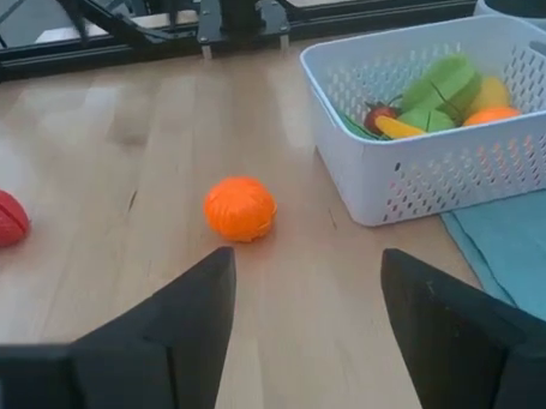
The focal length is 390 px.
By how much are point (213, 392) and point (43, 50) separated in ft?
2.074

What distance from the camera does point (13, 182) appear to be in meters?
0.376

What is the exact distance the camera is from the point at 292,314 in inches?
9.85

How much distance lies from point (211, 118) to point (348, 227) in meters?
0.212

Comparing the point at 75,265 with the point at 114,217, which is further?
the point at 114,217

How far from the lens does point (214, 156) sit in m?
0.377

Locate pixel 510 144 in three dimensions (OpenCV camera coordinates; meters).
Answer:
(0.154, -0.039, 0.249)

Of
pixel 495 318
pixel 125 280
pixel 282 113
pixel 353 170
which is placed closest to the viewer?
pixel 495 318

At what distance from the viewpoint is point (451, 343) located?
0.073 meters

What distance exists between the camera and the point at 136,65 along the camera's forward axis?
1.786ft

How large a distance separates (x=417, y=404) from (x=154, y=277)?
0.187m

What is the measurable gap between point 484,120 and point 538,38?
0.092 meters

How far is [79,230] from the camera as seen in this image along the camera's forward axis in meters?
0.321

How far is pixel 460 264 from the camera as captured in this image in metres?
0.264

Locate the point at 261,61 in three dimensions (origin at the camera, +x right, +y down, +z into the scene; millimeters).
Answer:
(-16, -188, 514)

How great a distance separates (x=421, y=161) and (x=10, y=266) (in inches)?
12.21

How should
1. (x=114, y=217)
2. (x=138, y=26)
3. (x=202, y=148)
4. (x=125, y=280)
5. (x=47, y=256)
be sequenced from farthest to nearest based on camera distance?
(x=138, y=26) > (x=202, y=148) > (x=114, y=217) > (x=47, y=256) > (x=125, y=280)

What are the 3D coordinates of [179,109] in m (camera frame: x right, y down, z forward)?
(-0.107, -0.108, 0.446)

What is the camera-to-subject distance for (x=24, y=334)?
0.843ft

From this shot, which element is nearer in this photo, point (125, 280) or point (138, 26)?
point (125, 280)

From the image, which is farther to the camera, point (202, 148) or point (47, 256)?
point (202, 148)

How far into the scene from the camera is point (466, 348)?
6.9 cm

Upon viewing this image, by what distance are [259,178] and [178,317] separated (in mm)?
284
